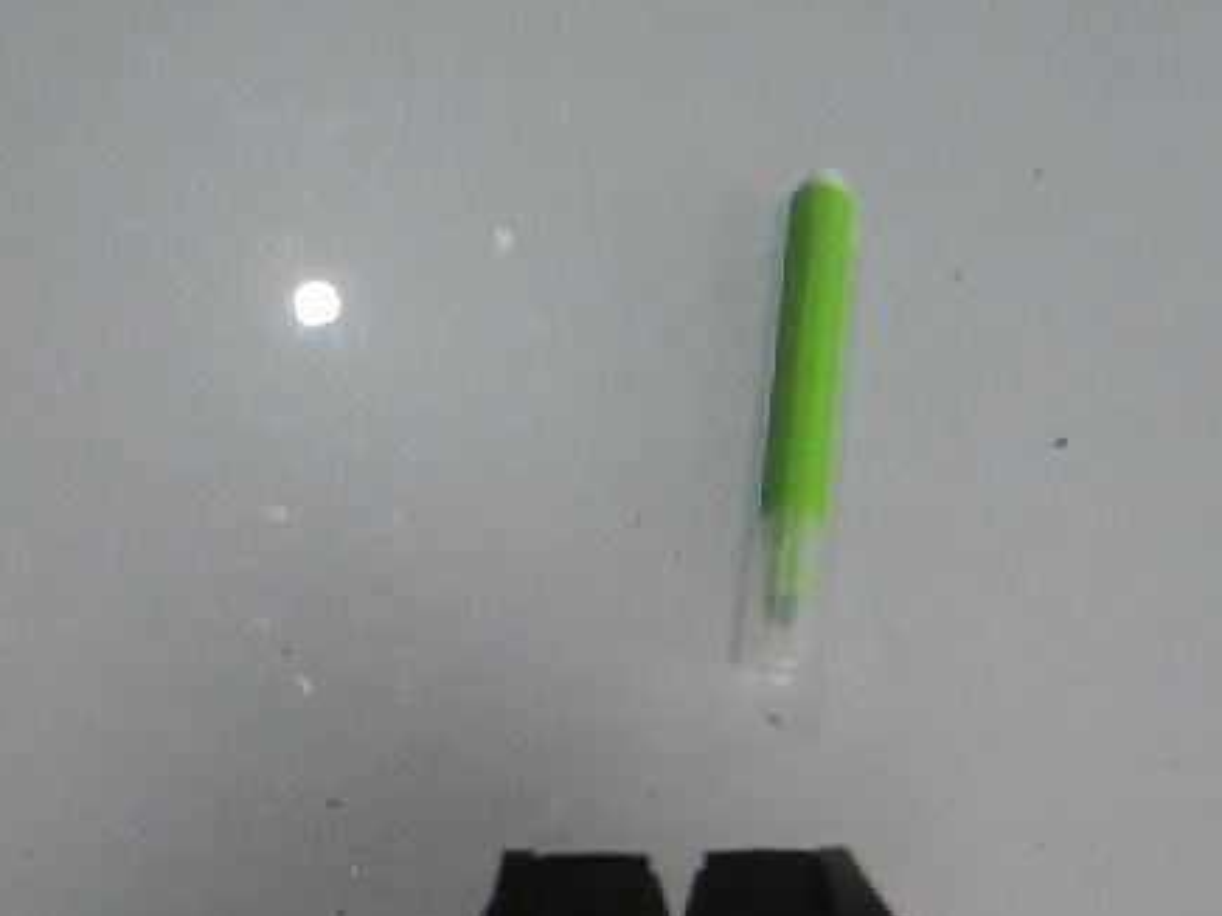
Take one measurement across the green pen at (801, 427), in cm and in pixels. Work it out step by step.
Real size: about 1.6 cm
Edges: (767, 424), (834, 431)
Size in the image = sqrt((834 - 767)^2 + (431 - 424)^2) = 67 px
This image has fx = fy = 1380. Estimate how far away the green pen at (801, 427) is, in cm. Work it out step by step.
Distance = focal length * real size / size in the image = 1380 * 1.6 / 67 = 33.0 cm
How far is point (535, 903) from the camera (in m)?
0.109
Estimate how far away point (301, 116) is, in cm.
36.8
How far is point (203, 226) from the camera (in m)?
0.355
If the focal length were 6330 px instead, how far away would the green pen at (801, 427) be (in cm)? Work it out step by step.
Distance = focal length * real size / size in the image = 6330 * 1.6 / 67 = 151.2 cm
